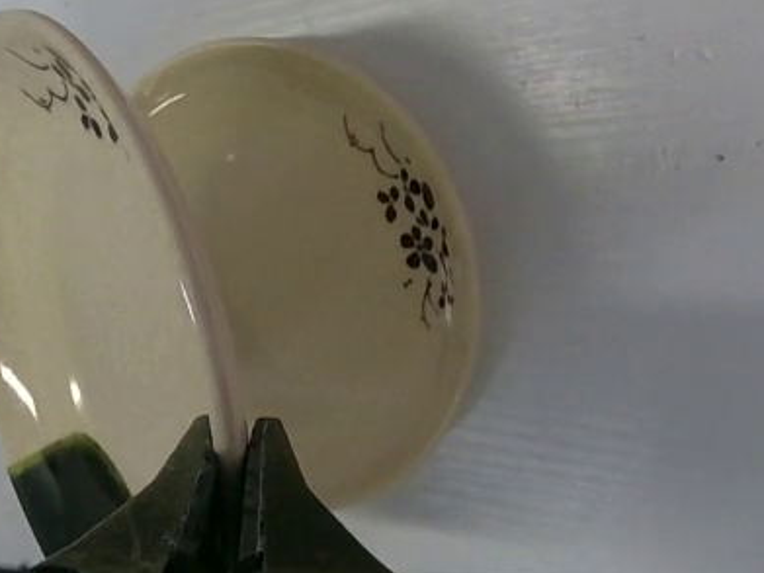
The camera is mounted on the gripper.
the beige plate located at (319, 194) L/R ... right
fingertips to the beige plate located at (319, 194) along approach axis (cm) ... 10.5
